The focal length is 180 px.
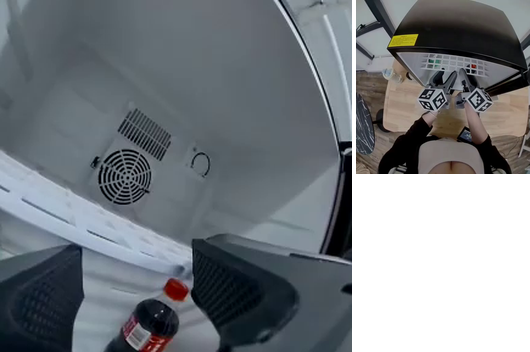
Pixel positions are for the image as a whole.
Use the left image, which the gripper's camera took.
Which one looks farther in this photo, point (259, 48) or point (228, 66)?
point (228, 66)

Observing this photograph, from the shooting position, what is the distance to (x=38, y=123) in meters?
0.176

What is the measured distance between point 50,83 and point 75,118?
0.184ft

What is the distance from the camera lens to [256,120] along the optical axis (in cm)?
22.3

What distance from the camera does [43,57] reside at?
133mm

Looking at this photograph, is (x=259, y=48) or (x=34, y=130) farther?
(x=34, y=130)

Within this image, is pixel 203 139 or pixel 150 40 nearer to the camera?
pixel 150 40

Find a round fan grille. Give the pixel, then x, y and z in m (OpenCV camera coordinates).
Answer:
(124, 176), at (-0.069, 0.001, 0.242)

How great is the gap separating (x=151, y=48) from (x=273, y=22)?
12.5cm

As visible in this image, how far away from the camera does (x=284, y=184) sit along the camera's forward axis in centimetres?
26.7

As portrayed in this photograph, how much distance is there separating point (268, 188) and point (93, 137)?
269 mm

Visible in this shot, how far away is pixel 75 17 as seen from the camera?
128 mm

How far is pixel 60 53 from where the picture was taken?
0.540 feet

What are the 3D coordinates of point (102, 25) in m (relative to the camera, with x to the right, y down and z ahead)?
(-0.075, -0.168, 0.151)

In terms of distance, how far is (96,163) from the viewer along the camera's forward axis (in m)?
0.227

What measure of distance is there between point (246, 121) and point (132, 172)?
16.9 cm

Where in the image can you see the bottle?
[143, 332]

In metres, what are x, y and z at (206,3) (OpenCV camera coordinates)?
(0.031, -0.133, 0.108)

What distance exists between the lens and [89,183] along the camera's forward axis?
0.223m
